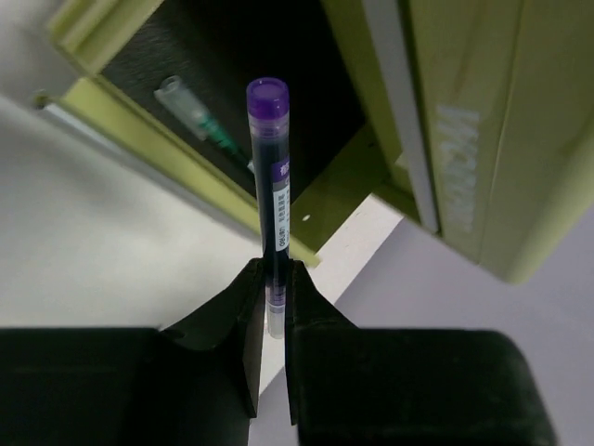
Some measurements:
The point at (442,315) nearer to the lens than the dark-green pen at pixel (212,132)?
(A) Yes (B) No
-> B
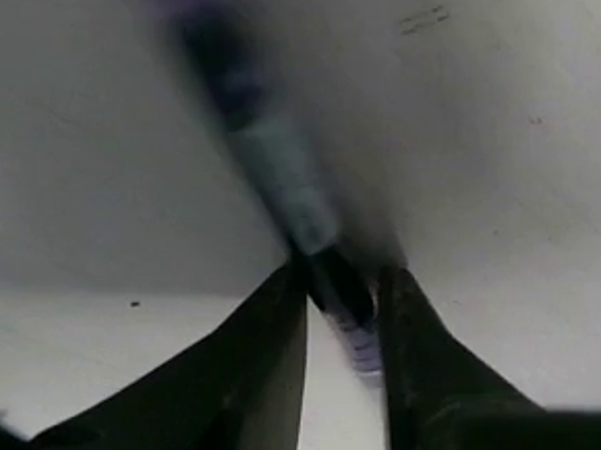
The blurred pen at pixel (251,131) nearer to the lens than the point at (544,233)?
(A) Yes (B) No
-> A
